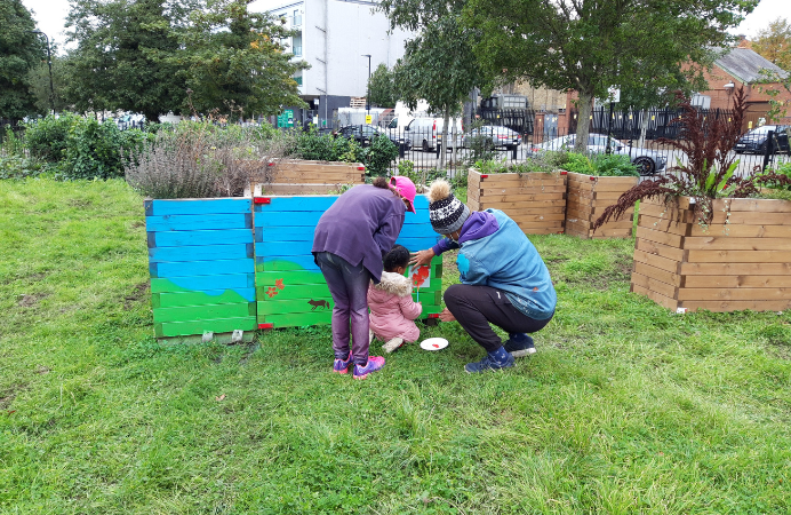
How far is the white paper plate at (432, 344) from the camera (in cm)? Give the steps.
Edges: (419, 345), (448, 342)
Physical size ≈ 23.0 cm
Size in pixels = √((448 − 419)² + (345 − 342)²) = 29 px
Focal length ≈ 530 px
Distance from the camera = focal length × physical size / size in pixels = 530 × 23.0 / 29 = 420.3 cm
